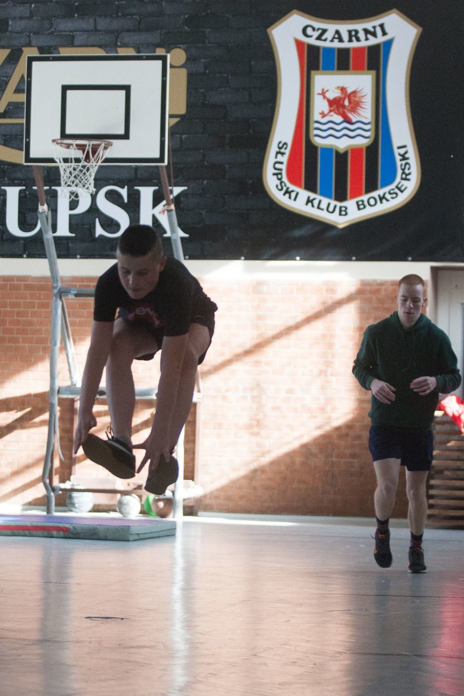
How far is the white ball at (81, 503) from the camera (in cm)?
1547.5
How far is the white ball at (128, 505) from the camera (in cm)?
1500.3
